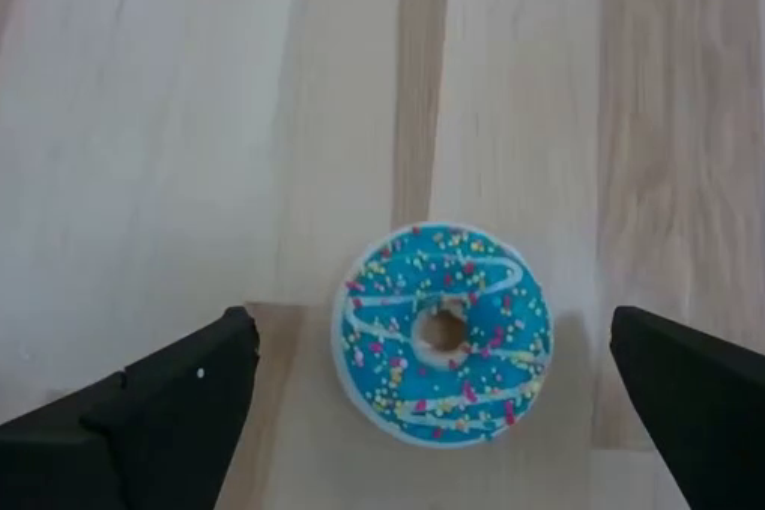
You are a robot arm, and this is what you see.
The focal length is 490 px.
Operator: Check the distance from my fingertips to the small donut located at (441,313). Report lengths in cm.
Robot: ~0.3 centimetres
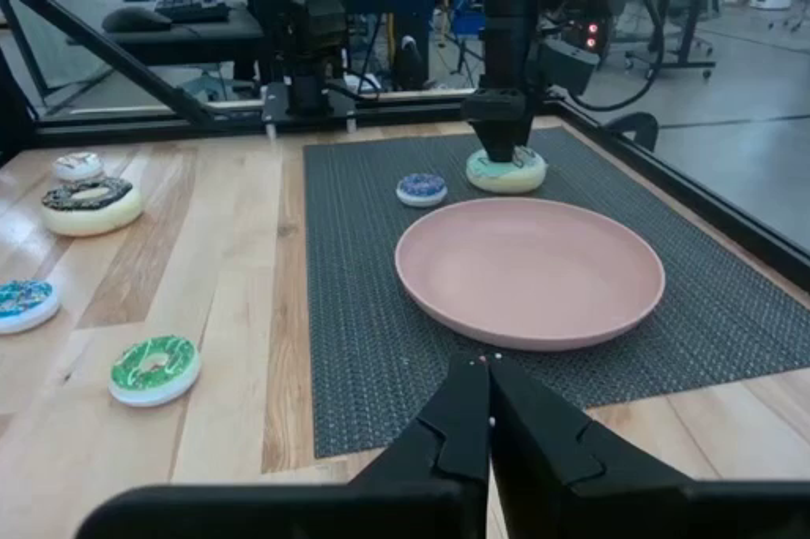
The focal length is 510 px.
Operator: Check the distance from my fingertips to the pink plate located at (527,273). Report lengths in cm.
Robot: ~29.9 centimetres
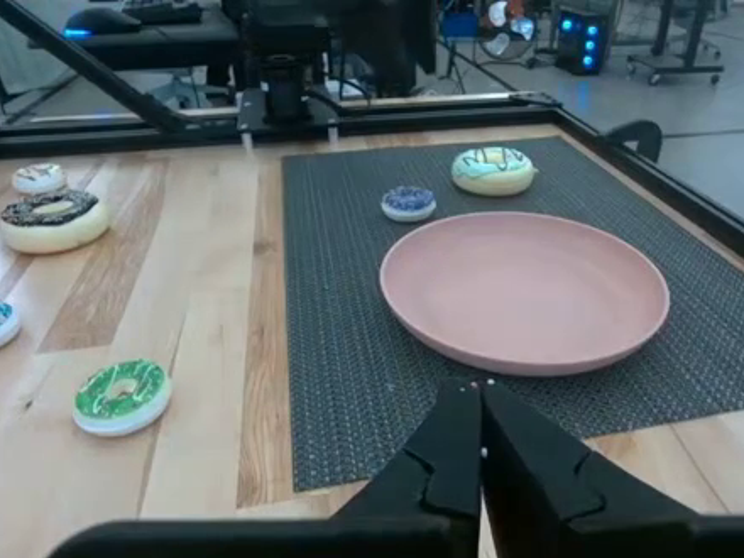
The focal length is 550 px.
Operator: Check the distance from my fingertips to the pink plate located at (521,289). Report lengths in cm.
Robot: ~30.3 centimetres
